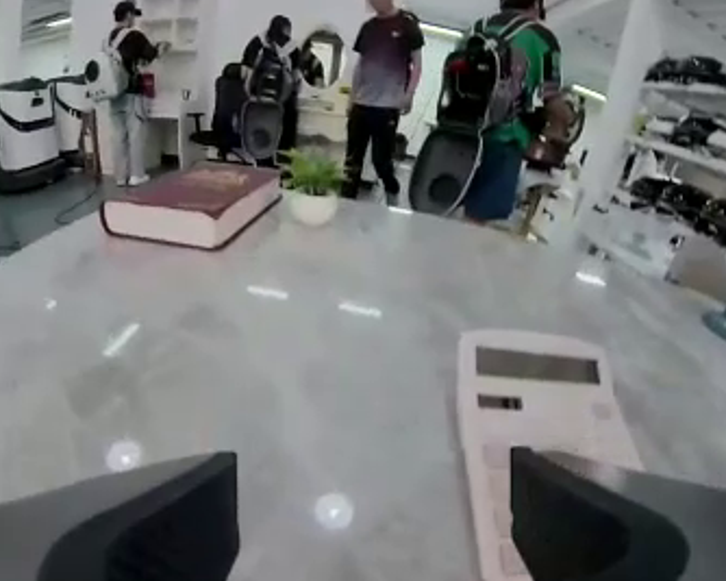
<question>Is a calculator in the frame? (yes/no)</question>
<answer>yes</answer>
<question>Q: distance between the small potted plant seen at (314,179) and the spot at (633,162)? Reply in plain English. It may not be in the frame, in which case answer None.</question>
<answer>I get 2.932 metres.</answer>
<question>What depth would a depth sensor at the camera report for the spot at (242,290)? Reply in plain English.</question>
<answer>I'd estimate 0.291 metres.</answer>
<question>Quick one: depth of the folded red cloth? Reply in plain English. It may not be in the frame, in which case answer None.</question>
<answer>None</answer>
